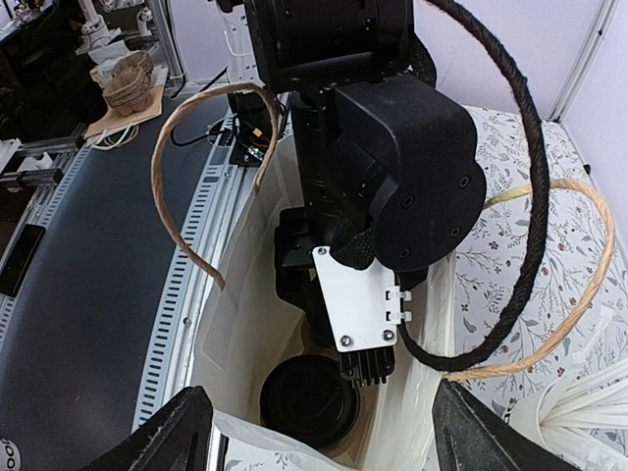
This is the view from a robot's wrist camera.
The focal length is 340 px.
**what's the real distance point (124, 108) to point (136, 220)
Use millimetres.**
approximately 332 mm

**what's the real distance point (433, 204) to point (55, 229)
Use millimetres.**
approximately 705 mm

**what's the real distance point (214, 210) to point (319, 138)
Use millimetres.**
approximately 411 mm

**Tell me how far into the scene point (319, 138) sits, measured from the camera. Use millimetres.**
approximately 174 mm

**Which of point (127, 86) or point (433, 204) is the shorter distance from the camera?**
point (433, 204)

**Looking at this photo, what's the depth of point (55, 229)? Use millimetres.**
approximately 536 mm

**point (214, 210) or point (124, 108) nearer to camera**
point (214, 210)

